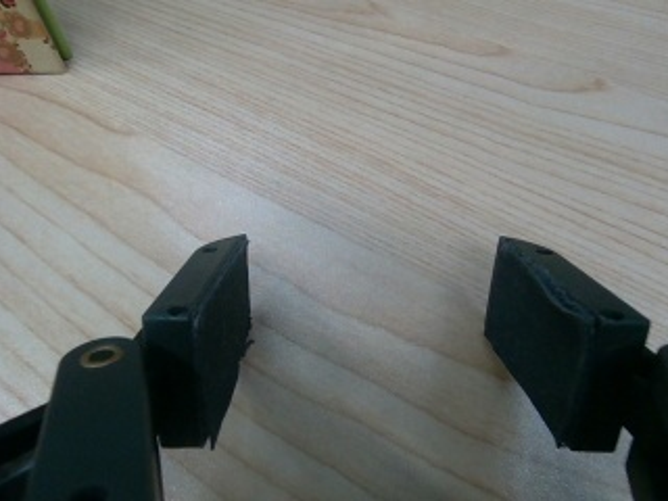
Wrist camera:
Estimate how far from the lens point (470, 230) is. (Unit: m) Use a full sentence. The depth of point (470, 230) is 0.122 meters.
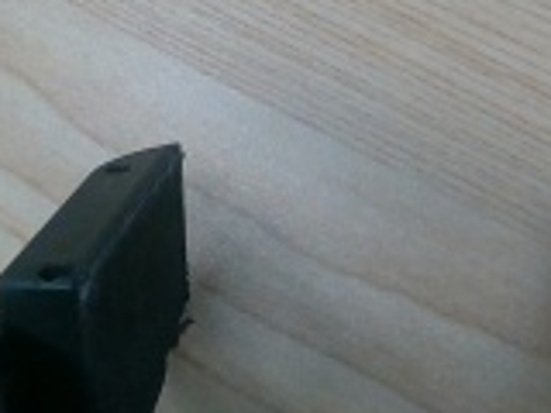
Estimate how far from the lens point (363, 197) is. (Unit: m) Use a full sentence. The depth of point (363, 197) is 0.114 meters.
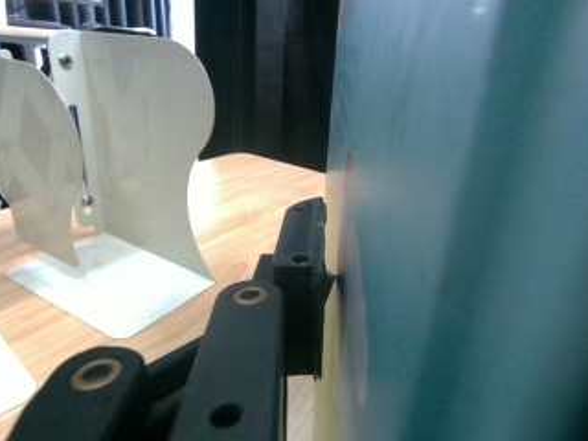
Estimate how far from the lens point (302, 147) is. (Unit: m) Use a full sentence. The depth of point (302, 147) is 1.609 meters.
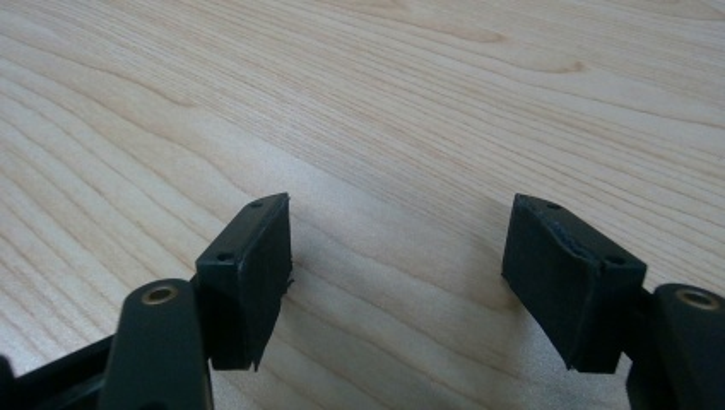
Estimate how far from the lens point (41, 64) is. (Unit: m) Use a full sentence. The depth of point (41, 64) is 0.151 meters.
